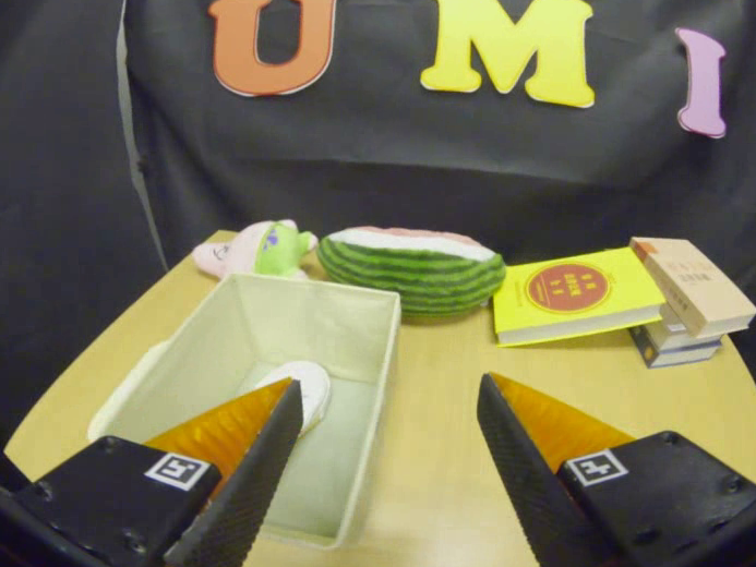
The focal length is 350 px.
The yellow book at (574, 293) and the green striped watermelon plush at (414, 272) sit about 260mm from each other.
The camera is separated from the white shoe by 359mm.
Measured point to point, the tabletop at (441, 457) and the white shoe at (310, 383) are 178mm apart.
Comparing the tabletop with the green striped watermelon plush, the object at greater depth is the green striped watermelon plush.
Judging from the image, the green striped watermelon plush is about 285mm long.
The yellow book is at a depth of 488mm.
